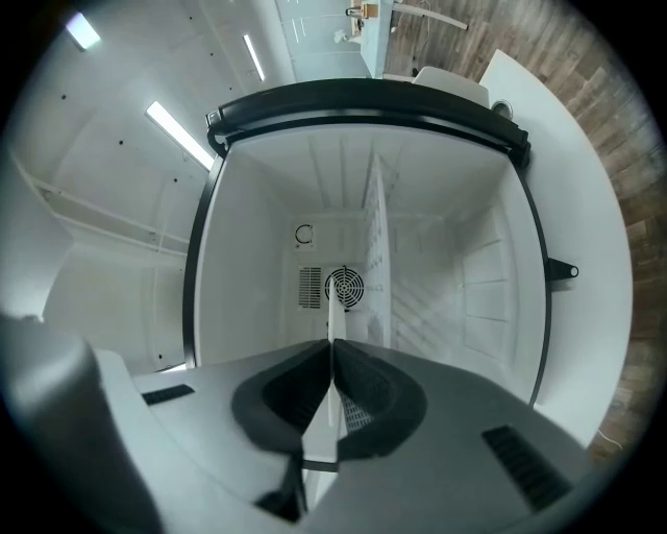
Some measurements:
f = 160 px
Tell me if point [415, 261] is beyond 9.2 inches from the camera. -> yes
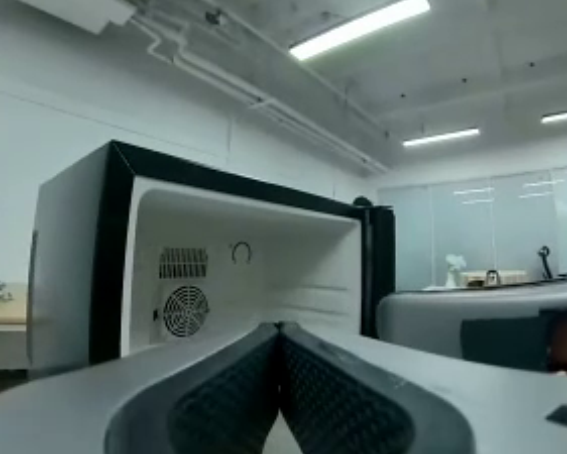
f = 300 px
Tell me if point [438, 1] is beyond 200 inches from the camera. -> no
